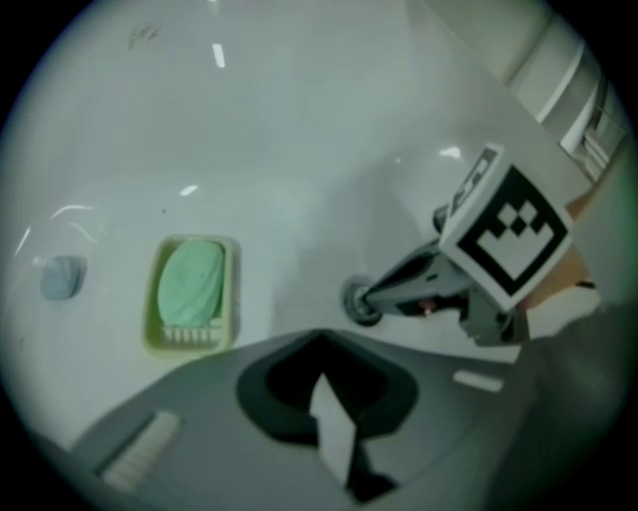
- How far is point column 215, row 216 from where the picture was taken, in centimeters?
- approximately 17.5cm
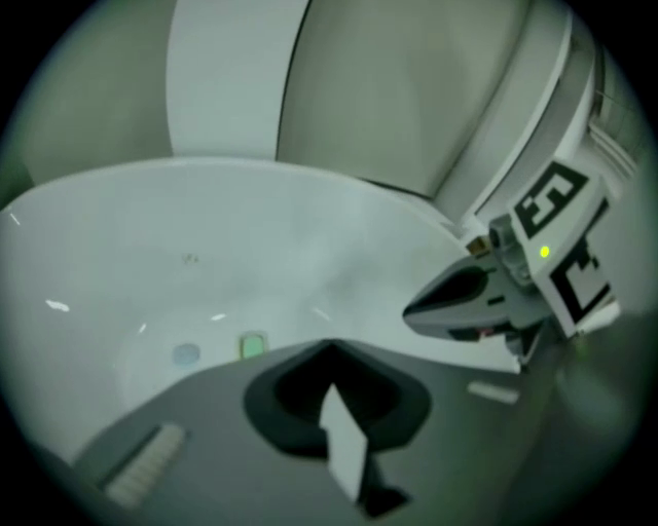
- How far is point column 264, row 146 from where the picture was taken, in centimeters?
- approximately 23.6cm
